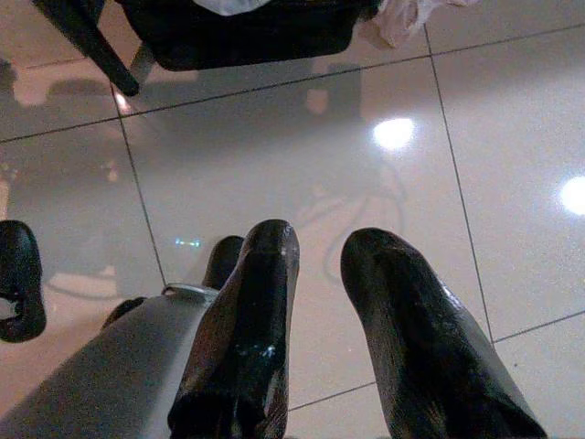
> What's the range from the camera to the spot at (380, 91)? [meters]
0.664 meters
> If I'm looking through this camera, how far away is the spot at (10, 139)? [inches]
22.7 inches
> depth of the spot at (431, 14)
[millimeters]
666 millimeters
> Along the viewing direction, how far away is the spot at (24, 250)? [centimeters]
58.0 centimeters
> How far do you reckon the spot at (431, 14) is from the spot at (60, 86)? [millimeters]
644 millimeters
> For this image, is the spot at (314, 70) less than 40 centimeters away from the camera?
no
